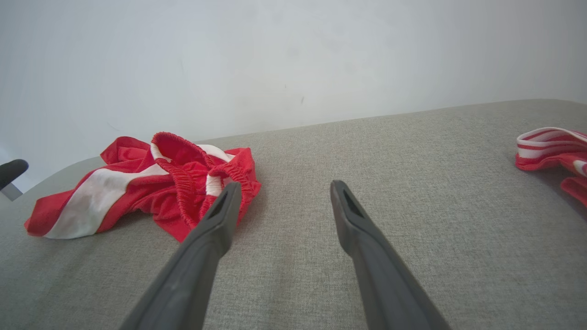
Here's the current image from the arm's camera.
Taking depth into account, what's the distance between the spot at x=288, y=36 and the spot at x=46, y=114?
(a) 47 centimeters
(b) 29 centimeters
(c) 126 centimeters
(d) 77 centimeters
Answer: d
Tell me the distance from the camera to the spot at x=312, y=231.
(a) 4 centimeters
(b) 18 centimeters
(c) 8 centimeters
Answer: b
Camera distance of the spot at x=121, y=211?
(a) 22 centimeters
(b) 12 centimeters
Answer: a
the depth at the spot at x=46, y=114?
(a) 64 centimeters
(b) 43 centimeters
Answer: a
